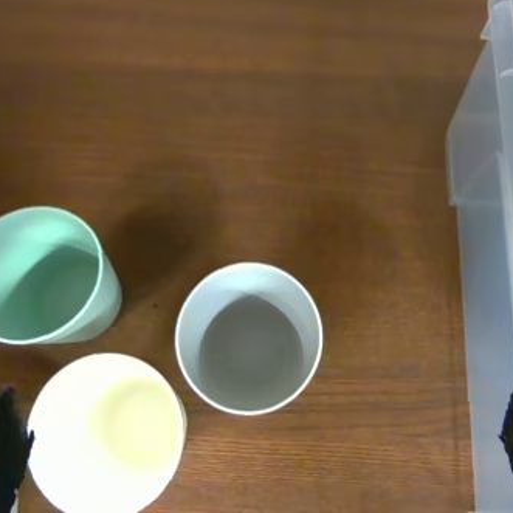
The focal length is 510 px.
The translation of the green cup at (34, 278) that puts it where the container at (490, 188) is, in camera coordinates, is 28 cm right, 5 cm up and 6 cm back.
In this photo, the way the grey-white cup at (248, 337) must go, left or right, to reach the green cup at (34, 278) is left.
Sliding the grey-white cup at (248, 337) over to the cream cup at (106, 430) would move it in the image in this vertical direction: down.
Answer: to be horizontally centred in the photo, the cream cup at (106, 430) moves right.
